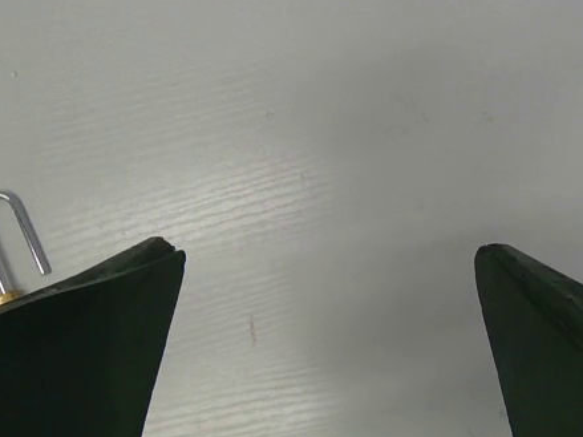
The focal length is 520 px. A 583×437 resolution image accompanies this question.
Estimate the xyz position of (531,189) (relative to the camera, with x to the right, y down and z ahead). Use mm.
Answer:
(129, -16, 270)

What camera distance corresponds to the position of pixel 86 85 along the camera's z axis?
0.294m

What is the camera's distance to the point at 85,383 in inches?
3.90

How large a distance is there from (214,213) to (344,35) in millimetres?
121

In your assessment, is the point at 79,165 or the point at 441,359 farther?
the point at 79,165

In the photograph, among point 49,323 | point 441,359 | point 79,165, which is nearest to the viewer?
point 49,323

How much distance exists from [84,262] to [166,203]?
0.054 m

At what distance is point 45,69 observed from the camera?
29.6cm

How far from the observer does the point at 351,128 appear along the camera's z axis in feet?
0.918

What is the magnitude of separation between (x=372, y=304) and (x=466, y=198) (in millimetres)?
76

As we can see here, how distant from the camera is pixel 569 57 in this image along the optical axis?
0.886 feet

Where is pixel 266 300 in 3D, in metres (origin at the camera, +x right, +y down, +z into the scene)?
(-0.013, 0.043, 0.281)

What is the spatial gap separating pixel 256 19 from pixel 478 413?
24.3 centimetres

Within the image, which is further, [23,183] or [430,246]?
[23,183]

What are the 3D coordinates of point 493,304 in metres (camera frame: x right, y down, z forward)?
(0.051, 0.022, 0.131)

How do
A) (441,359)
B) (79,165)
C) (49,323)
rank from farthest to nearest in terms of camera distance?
(79,165)
(441,359)
(49,323)

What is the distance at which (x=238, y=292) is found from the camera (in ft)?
0.928

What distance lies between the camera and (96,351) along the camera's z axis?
0.103m

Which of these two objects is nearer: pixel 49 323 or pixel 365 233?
pixel 49 323

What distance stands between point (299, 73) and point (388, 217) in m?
0.092

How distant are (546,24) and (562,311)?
238 millimetres

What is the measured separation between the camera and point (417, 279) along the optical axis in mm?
274

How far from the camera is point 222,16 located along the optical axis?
28.8 centimetres
